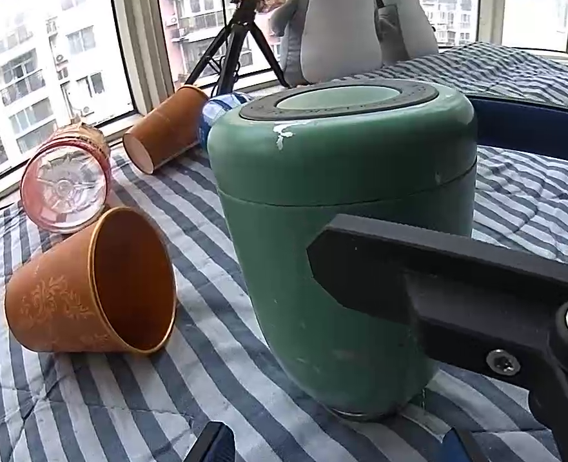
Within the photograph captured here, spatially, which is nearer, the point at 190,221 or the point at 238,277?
the point at 238,277

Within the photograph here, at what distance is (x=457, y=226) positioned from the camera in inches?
3.82

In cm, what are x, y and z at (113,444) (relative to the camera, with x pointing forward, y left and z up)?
(15.1, 8.2, -9.1)

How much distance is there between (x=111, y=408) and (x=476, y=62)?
2.524ft

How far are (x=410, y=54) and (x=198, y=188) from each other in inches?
22.34

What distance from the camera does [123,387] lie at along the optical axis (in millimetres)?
179

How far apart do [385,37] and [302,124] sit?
0.729 m

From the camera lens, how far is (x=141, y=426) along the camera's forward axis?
158mm

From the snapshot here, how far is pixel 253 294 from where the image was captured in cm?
12.1

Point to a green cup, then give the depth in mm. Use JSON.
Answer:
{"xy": [283, 260], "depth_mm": 100}

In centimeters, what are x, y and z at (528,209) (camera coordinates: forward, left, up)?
(26.5, -18.5, 2.6)

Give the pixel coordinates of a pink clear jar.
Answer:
(66, 184)

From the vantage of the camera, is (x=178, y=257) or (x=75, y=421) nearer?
(x=75, y=421)

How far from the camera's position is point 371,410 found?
131mm

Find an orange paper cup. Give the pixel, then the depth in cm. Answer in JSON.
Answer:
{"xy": [92, 287], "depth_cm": 15.5}

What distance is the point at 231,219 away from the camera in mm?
107

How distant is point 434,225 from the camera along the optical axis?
9.2 cm

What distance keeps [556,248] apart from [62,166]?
389mm

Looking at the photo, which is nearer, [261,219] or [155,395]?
[261,219]

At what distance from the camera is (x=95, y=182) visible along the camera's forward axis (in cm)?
32.3
